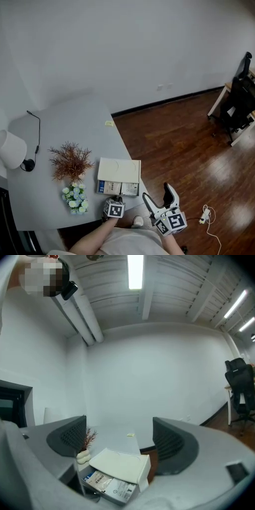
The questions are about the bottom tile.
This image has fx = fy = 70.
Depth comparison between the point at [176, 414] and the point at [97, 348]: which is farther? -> The point at [97, 348].
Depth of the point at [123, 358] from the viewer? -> 4.5ft.
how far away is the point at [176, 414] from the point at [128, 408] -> 2.8ft.
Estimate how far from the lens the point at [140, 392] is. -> 4.1ft.
